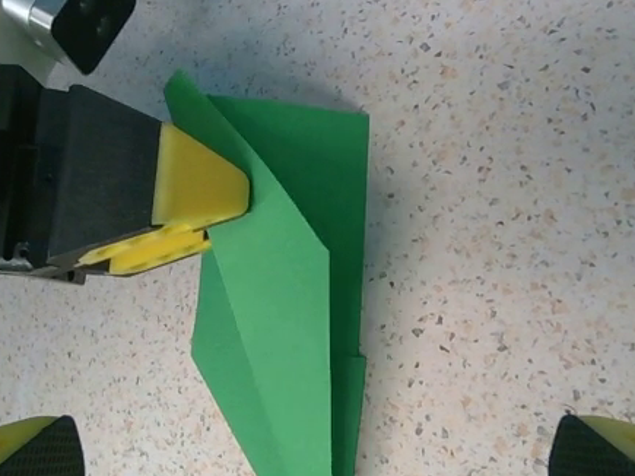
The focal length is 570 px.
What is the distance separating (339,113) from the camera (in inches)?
9.70

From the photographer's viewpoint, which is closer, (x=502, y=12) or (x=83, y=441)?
(x=502, y=12)

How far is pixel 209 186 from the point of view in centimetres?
19.6

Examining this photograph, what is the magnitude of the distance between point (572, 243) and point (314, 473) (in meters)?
0.119

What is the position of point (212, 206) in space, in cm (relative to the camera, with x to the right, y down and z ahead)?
(-3.6, -1.1, 19.6)

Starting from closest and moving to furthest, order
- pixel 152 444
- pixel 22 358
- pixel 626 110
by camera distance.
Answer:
pixel 626 110 → pixel 152 444 → pixel 22 358

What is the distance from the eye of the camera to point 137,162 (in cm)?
18.5

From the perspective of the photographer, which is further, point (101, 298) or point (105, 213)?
point (101, 298)

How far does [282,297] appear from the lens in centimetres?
20.3

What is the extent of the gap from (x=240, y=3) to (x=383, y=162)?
141 millimetres

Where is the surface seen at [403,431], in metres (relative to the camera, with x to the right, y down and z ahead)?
(0.031, 0.070, 0.208)

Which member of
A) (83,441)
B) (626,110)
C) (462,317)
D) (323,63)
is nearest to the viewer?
(626,110)

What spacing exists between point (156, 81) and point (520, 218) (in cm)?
24.1

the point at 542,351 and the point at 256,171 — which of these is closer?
the point at 542,351

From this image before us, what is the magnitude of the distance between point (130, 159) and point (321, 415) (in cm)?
10.8

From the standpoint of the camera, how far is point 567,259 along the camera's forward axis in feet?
0.604

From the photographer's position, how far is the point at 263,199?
8.06 inches

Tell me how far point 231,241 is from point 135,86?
19.2 cm

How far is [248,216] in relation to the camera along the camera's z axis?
8.25 inches

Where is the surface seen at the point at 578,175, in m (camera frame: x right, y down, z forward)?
(0.085, -0.020, 0.186)

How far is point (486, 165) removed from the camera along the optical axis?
0.206 m

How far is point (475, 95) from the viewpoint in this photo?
0.702 feet
